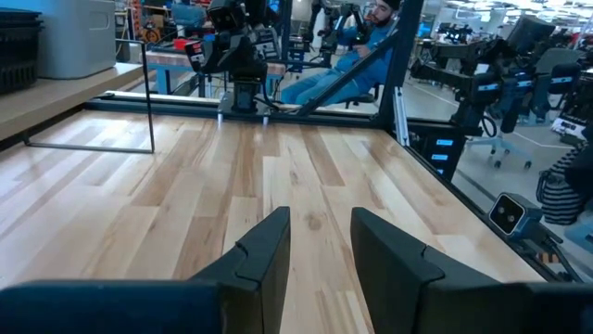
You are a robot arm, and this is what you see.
The approach depth from the fingertips to the black basket at pixel column 19, row 23 is about 8 inches.
The left/right gap between the gripper fingers and the black basket at pixel column 19, row 23 measures 10 inches left.
